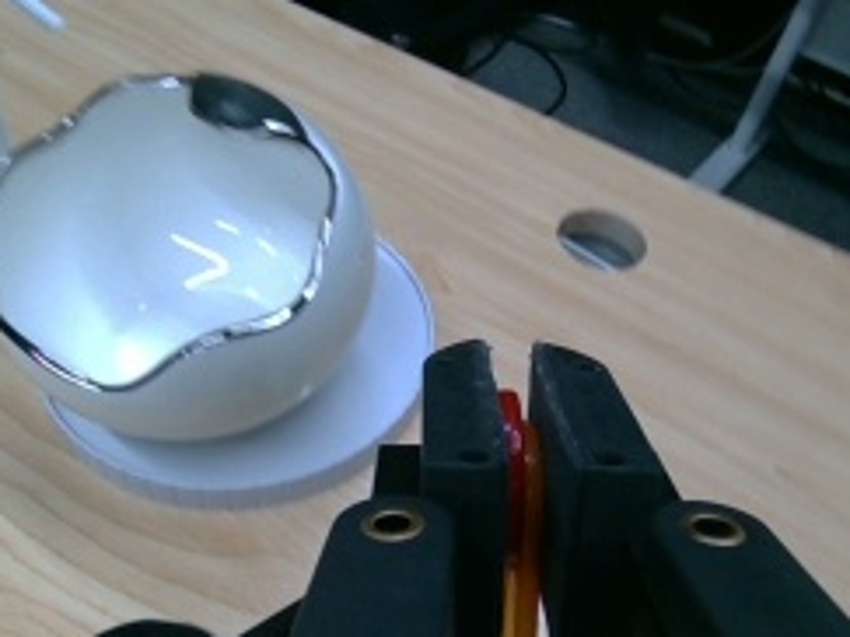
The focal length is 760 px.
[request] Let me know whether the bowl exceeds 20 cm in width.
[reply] no
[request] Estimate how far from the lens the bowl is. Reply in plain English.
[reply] About 31.5 cm.
